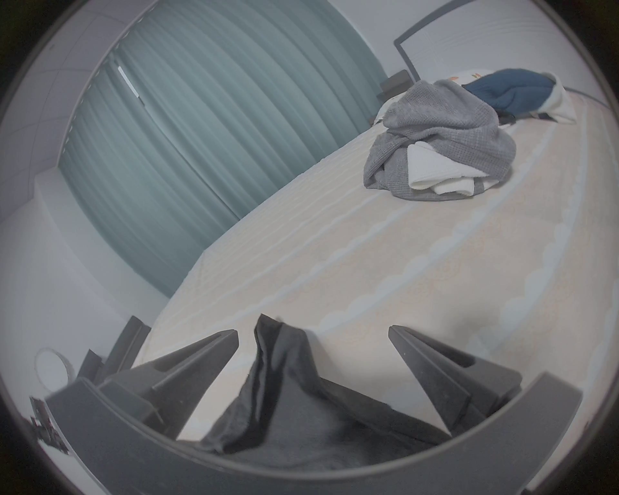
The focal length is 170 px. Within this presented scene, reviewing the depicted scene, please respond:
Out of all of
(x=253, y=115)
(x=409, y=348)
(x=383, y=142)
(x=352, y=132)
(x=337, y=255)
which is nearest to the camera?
(x=409, y=348)

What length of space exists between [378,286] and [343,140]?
1271 mm

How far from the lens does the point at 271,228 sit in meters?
0.472

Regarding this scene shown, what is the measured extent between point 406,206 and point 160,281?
258.3cm

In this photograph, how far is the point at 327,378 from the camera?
10.4 cm

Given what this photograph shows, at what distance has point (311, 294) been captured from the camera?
0.184m

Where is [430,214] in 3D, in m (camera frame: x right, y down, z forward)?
(0.132, -0.037, 0.155)

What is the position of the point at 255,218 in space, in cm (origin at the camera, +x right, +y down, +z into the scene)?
(-25.6, -14.0, 76.7)

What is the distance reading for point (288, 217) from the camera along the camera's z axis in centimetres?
45.2

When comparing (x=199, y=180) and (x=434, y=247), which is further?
(x=199, y=180)

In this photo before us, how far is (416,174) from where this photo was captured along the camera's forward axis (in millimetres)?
160

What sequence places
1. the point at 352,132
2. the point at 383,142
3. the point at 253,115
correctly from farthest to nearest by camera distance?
the point at 352,132, the point at 253,115, the point at 383,142

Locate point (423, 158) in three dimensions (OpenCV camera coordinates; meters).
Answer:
(0.134, -0.105, 0.158)

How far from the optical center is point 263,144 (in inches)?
40.90

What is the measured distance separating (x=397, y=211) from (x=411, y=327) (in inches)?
5.73

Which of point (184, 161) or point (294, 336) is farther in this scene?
point (184, 161)

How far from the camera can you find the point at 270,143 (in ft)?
3.416

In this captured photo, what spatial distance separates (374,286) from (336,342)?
0.192 ft

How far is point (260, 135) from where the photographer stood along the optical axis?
1.004 meters

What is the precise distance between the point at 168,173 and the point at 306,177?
1.206 metres

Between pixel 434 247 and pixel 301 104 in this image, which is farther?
pixel 301 104

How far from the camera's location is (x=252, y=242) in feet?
1.629

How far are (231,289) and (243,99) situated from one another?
1.248 m
